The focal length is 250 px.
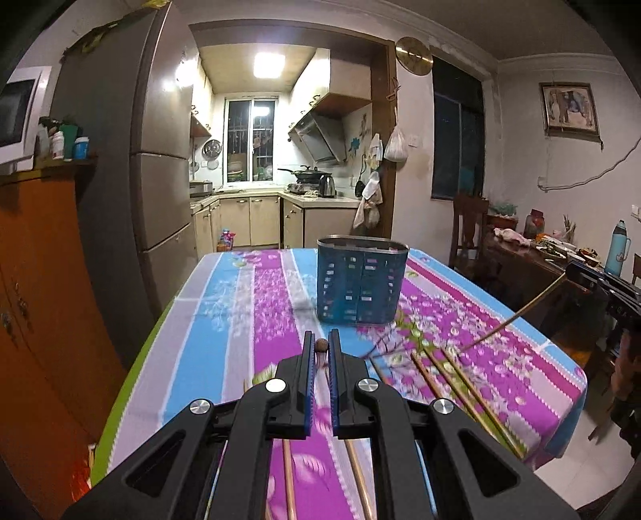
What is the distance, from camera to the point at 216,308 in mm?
461

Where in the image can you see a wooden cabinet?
(44, 319)

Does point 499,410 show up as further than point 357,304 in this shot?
No

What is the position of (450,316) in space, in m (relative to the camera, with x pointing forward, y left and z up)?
(0.458, -0.273, -0.091)

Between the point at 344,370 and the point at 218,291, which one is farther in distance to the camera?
the point at 218,291

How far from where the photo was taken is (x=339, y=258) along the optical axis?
0.386 meters

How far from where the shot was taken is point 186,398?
25.1 cm

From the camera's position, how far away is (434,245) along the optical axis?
1896 mm

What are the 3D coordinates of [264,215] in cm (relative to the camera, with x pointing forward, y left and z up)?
(310.1, 71.7, 74.4)

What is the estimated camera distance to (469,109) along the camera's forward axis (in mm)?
1632

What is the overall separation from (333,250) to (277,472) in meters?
0.314

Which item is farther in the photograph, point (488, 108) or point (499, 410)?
point (488, 108)

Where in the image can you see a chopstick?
(322, 347)

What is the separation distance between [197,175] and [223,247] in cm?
132.6

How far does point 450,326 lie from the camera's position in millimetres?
425

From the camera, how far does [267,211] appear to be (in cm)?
309.0

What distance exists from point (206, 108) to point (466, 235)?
325.1cm

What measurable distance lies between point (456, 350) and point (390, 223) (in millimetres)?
1443

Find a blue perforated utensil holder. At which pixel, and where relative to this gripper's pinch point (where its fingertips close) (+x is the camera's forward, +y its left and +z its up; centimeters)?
(362, 280), offset (26.5, -6.9, 2.2)

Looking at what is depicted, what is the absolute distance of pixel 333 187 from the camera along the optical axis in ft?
7.128
